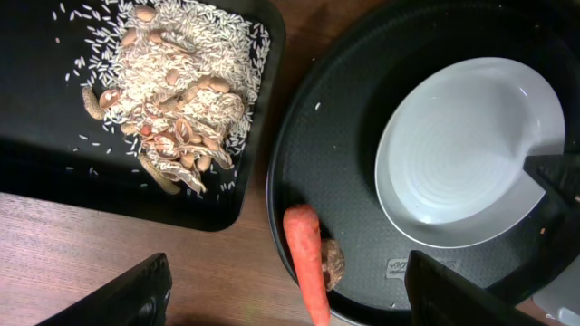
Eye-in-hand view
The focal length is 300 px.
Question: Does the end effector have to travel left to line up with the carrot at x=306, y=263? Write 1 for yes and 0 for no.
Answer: 0

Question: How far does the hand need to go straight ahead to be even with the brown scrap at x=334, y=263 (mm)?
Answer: ~140 millimetres.

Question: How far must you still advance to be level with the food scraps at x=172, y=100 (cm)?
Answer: ~16.4 centimetres.

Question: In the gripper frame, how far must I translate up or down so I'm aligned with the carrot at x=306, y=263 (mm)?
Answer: Down by 128 millimetres.

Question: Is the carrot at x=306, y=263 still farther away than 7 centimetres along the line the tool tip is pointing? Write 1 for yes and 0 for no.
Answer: 1

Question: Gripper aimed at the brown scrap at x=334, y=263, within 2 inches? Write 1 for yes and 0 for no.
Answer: 0

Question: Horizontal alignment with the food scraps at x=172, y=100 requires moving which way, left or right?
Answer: Left.

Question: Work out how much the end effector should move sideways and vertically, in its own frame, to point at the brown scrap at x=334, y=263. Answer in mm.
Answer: Right by 43 millimetres and down by 138 millimetres.

